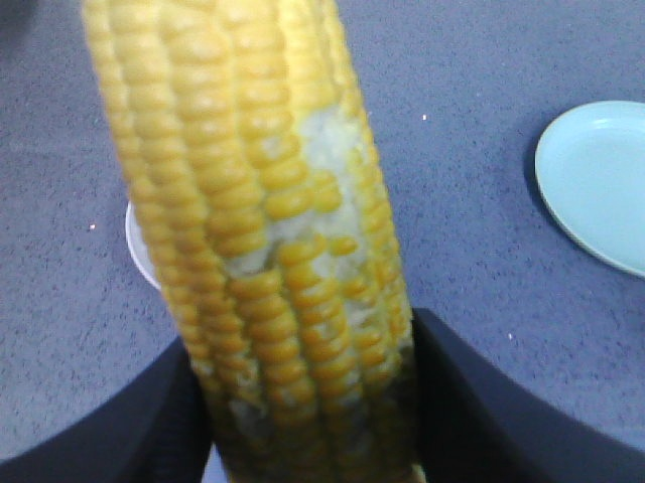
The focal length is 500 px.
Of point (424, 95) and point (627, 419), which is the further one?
point (424, 95)

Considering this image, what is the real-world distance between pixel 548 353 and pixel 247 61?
392mm

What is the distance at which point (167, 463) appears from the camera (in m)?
0.06

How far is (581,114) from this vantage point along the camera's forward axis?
49.0 centimetres

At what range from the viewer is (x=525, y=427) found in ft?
0.23

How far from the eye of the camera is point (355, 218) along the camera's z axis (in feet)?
0.28

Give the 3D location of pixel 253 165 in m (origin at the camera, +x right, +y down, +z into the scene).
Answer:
(-0.008, -0.009, 0.076)

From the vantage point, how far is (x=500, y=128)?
0.51 metres

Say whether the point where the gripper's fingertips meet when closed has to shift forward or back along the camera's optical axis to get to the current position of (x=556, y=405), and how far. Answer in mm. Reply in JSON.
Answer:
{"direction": "forward", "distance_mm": 248}

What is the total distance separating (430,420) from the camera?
0.07 meters

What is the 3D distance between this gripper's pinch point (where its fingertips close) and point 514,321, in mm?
331

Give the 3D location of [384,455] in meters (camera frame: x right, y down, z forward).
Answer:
(0.013, 0.040, 0.086)

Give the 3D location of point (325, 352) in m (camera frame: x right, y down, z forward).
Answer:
(0.003, 0.022, 0.085)

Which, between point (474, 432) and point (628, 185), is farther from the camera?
point (628, 185)

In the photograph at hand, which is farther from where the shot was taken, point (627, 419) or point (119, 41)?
point (627, 419)

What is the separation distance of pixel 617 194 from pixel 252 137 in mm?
479

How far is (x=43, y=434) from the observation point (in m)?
0.36

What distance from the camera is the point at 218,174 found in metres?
0.08

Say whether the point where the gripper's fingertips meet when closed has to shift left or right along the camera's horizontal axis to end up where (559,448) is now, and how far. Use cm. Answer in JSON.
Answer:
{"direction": "right", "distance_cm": 3.2}

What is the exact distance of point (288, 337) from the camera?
0.08 meters

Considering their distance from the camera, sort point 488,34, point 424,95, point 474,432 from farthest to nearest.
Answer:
point 488,34 → point 424,95 → point 474,432

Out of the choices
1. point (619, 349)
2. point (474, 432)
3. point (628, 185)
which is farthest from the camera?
point (628, 185)

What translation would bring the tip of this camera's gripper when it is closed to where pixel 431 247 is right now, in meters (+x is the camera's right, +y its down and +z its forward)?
(0.109, -0.008, 0.320)

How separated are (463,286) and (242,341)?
36.6 centimetres

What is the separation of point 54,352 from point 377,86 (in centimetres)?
40.7

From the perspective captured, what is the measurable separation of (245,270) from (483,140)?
47.4 centimetres
